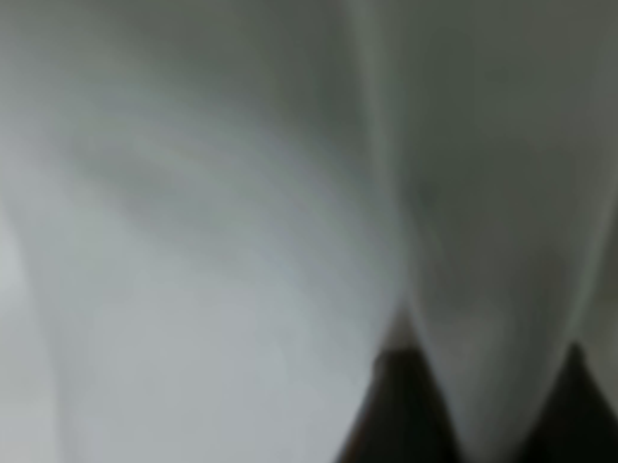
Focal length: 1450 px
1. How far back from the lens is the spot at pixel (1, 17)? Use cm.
Roughly 13.6 cm.
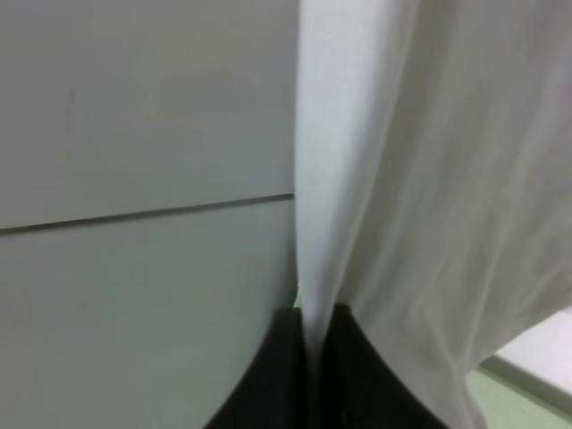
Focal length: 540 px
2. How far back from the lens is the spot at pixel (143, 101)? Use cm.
Roughly 30.7 cm.
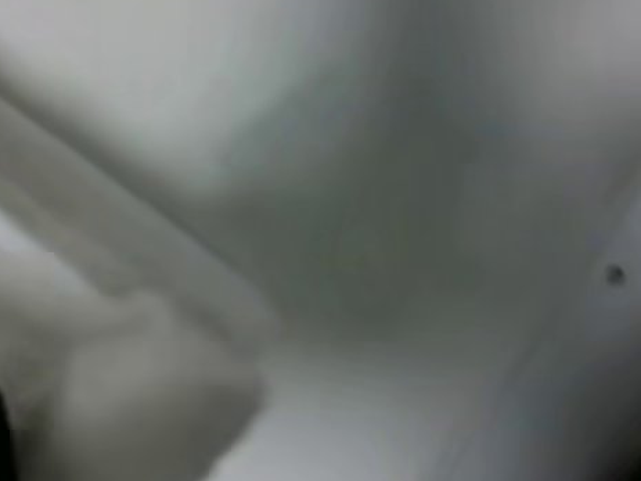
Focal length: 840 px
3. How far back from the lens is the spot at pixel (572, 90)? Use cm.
Roughly 18.5 cm.
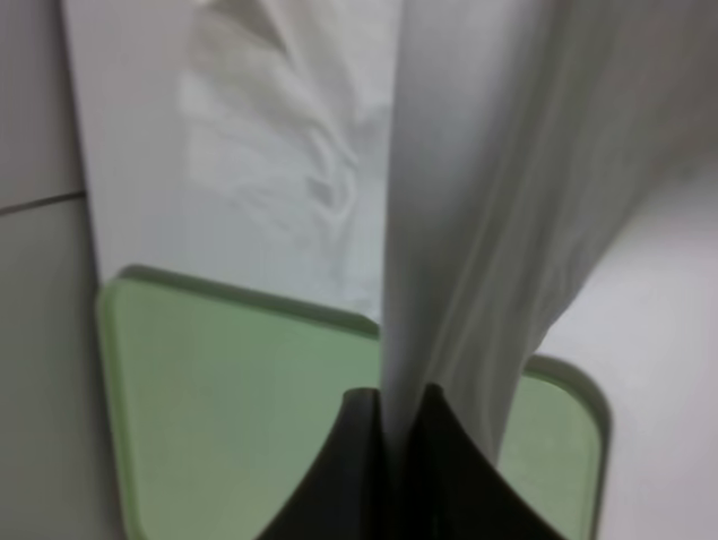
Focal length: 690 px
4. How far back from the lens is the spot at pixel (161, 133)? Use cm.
Roughly 44.4 cm.
